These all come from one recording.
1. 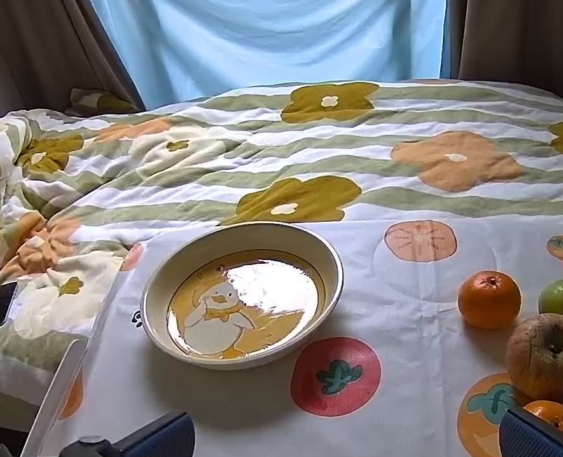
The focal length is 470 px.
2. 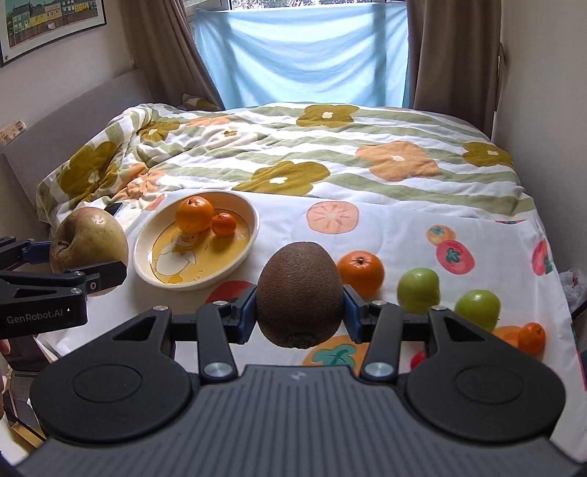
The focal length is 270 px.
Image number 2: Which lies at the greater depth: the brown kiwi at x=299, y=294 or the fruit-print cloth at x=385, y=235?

The farther one is the fruit-print cloth.

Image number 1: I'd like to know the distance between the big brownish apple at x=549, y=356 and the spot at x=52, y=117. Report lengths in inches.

~66.2in

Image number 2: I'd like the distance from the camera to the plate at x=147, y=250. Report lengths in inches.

I'd estimate 14.8in.

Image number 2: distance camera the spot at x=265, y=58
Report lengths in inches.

Depth: 56.4in.

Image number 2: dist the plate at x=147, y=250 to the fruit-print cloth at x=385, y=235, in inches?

approx 14.1in

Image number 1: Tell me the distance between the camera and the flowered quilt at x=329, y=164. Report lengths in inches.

41.4in from the camera.

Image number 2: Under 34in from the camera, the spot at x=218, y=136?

No

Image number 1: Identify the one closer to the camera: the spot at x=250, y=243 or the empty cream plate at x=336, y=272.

Pretty sure it's the empty cream plate at x=336, y=272.

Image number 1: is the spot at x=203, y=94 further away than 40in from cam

Yes

